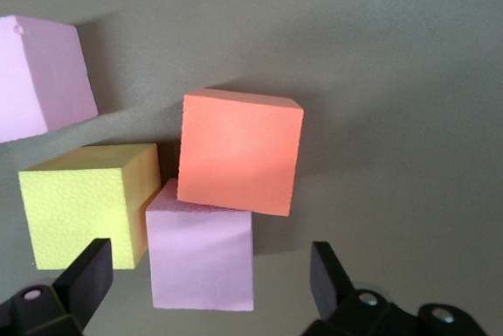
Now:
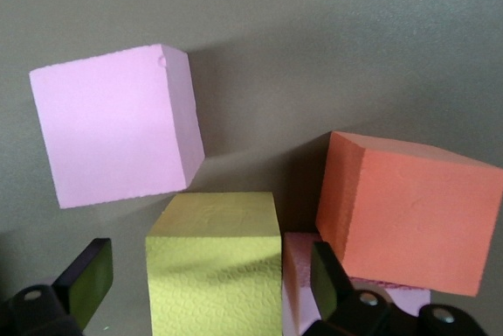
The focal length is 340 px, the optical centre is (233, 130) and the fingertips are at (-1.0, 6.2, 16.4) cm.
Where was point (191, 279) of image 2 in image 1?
[57, 205]
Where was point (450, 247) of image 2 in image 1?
[262, 175]
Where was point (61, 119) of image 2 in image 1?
out of view
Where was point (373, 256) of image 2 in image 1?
[200, 184]
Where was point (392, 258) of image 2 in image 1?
[216, 185]
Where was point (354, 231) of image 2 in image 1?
[183, 164]
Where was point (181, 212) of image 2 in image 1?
[67, 157]
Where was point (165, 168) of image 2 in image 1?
[29, 116]
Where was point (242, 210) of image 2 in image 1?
[115, 154]
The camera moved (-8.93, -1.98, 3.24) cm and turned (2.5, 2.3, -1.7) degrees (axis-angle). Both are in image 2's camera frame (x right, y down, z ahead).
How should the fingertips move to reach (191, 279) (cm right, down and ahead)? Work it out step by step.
In image 1: (57, 205)
Lens distortion: small
Without the rotation = (57, 205) rotated by (-2.5, -2.3, 1.7) degrees = (35, 217)
Parallax in x = 35 - 191 = -156 px
Pixels from centre = 35 - 233 = -198 px
Depth = (focal length · move right - pixels from centre · move ahead) / parallax = (340 · (-8.93) - (-198) · 3.24) / (-156) = (-3036.2 - (-641.52)) / (-156) = -2394.68 / (-156) = 15.4 cm
Right of the camera = (x - centre x) · depth / focal length = (191 - 233) · 15.4 / 340 = -1.9 cm
Down from the camera = (y - centre y) · depth / focal length = (279 - 130) · 15.4 / 340 = 6.7 cm
Offset = (right, down, depth) - fingertips = (-1.9, 6.7, 15.4) - (-1.0, 6.2, 16.4) = (-0.9, 0.5, -1.0) cm
Between the fingers? yes
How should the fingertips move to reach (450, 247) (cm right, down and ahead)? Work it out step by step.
In image 1: (262, 175)
Lens distortion: small
Without the rotation = (262, 175) rotated by (-2.5, -2.3, 1.7) degrees = (247, 191)
Parallax in x = 247 - 450 = -203 px
Pixels from centre = 247 - 233 = 14 px
Depth = (focal length · move right - pixels from centre · move ahead) / parallax = (340 · (-8.93) - 14 · 3.24) / (-203) = (-3036.2 - 45.36) / (-203) = -3081.56 / (-203) = 15.2 cm
Right of the camera = (x - centre x) · depth / focal length = (450 - 233) · 15.2 / 340 = 9.7 cm
Down from the camera = (y - centre y) · depth / focal length = (247 - 130) · 15.2 / 340 = 5.2 cm
Offset = (right, down, depth) - fingertips = (9.7, 5.2, 15.2) - (-1.0, 6.2, 16.4) = (10.7, -1.0, -1.2) cm
Between the fingers? no
